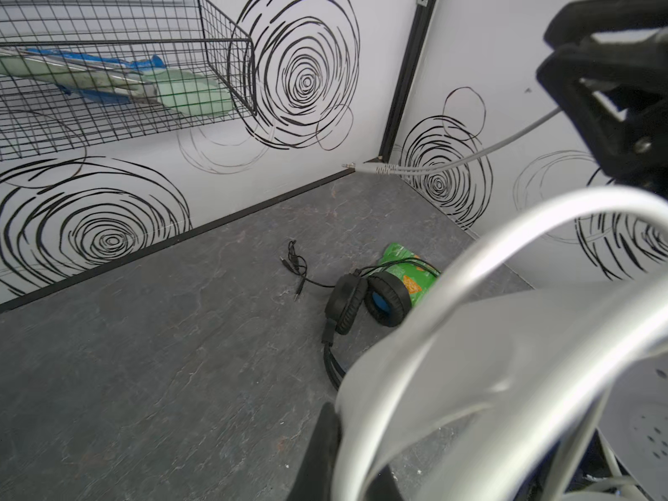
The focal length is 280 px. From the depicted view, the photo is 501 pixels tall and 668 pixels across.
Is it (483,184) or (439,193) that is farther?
(439,193)

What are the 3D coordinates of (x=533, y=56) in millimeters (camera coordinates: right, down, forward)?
(398, -361, 543)

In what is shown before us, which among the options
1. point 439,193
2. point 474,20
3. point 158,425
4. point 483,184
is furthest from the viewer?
point 439,193

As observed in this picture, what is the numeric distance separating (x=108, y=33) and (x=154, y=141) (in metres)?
0.168

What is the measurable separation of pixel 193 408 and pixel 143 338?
5.89 inches

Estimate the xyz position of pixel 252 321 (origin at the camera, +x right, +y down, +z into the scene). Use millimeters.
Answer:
(-151, 124, 528)

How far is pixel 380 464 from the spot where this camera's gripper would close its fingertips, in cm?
2.5

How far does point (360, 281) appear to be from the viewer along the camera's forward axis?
495mm

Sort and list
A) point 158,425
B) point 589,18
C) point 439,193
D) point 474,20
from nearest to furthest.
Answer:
point 589,18 → point 158,425 → point 474,20 → point 439,193

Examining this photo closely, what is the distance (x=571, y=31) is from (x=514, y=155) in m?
0.607

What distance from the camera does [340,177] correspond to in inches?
32.55

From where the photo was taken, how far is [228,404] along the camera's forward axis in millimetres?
442

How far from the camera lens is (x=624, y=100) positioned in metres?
0.150

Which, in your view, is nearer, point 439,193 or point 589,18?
point 589,18

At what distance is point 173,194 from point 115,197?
3.73 inches

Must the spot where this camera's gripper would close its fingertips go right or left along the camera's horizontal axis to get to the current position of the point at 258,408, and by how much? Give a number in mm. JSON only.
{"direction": "left", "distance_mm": 120}

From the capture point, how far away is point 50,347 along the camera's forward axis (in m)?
0.466

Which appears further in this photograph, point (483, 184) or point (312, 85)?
point (483, 184)

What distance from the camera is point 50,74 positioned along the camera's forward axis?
10.02 inches

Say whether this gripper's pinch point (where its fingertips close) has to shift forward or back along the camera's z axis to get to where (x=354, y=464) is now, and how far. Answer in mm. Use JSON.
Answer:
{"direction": "back", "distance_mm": 25}

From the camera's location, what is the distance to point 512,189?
0.667 meters

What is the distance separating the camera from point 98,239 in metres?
0.564

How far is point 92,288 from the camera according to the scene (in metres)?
0.532

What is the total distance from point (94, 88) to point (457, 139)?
0.730m

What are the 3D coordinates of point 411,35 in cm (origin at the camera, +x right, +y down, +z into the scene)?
(19.5, -50.4, 69.9)

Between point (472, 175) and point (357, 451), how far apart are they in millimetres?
797

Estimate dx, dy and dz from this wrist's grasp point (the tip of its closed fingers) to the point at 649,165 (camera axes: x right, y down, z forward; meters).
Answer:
(0.157, -0.093, 0.042)
